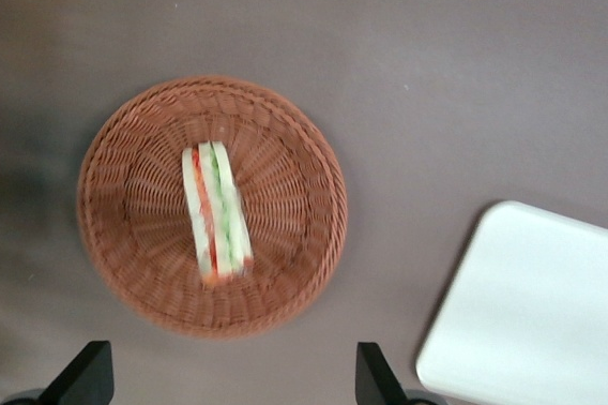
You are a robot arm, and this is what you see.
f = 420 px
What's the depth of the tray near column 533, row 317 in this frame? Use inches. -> 20.9 inches, roughly.
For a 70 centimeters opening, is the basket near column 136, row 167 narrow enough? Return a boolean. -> true
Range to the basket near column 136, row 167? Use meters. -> Its depth is about 0.483 meters.
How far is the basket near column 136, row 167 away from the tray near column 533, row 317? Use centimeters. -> My estimate is 53.2 centimeters.
